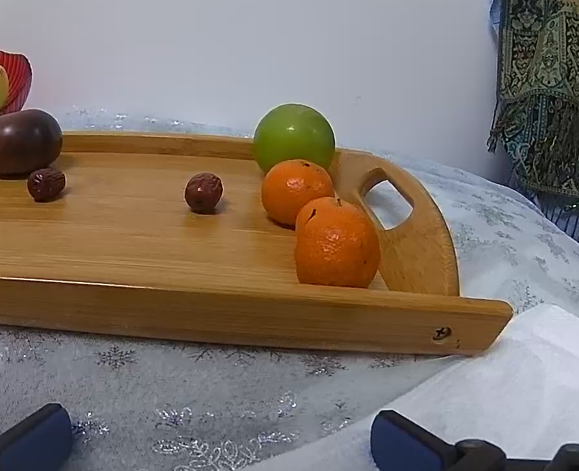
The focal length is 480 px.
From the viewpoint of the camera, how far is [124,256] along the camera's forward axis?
0.218 metres

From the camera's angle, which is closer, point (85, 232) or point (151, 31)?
point (85, 232)

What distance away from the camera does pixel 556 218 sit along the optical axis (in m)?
0.654

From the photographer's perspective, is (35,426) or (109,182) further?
(109,182)

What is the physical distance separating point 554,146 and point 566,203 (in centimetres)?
9.6

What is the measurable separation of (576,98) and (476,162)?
232 millimetres

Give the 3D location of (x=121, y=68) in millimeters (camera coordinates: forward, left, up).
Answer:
(690, 254, 270)

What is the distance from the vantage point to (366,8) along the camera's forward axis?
2.239 feet

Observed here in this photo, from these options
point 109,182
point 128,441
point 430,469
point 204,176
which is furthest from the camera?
point 109,182

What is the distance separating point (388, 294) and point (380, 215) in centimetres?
14.8

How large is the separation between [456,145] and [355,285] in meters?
0.663

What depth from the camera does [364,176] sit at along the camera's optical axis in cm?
33.5

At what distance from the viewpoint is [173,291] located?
6.48 inches

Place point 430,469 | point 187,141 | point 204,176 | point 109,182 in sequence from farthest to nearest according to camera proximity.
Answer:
point 187,141 → point 109,182 → point 204,176 → point 430,469

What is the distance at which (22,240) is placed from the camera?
0.721 ft

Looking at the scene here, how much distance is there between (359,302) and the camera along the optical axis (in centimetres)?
17.4

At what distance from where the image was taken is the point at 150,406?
148 millimetres

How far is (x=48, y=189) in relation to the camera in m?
0.268

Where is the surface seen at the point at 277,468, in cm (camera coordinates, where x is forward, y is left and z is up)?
(13.4, 0.2, -7.1)

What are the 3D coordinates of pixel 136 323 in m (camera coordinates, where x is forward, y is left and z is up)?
(0.170, 0.057, -0.032)

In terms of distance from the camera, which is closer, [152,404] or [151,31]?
[152,404]

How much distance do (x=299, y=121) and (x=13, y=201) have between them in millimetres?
194

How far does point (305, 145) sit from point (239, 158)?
9.5 cm
